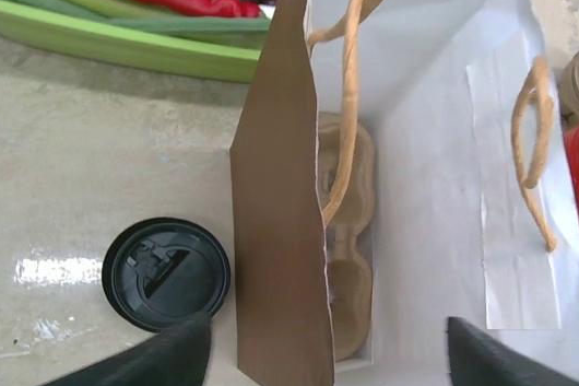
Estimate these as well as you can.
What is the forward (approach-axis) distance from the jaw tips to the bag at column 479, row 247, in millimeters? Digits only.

84

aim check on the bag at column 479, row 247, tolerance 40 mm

No.

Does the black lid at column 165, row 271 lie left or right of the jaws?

left

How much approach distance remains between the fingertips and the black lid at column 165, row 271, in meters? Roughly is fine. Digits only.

0.14

